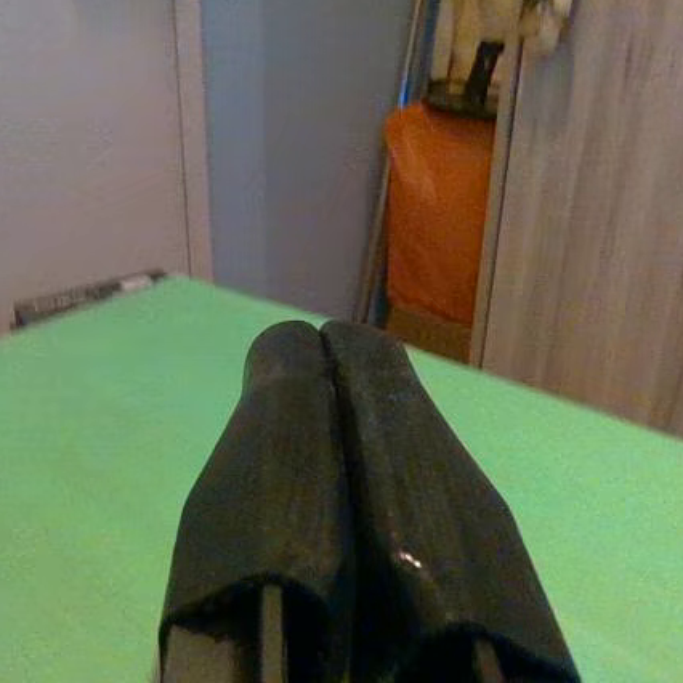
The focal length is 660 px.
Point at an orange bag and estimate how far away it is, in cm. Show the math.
Position in the image: (438, 149)
Edges: (420, 308), (441, 112)
Size in the image = √((441 − 420)² + (308 − 112)²) = 197 px
True size ≈ 31.0 cm
Distance from the camera = focal length × true size ÷ size in the image = 660 × 31.0 ÷ 197 = 103.9 cm
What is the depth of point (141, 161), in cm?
85.7
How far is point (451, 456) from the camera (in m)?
0.068
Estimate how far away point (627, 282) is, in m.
0.723
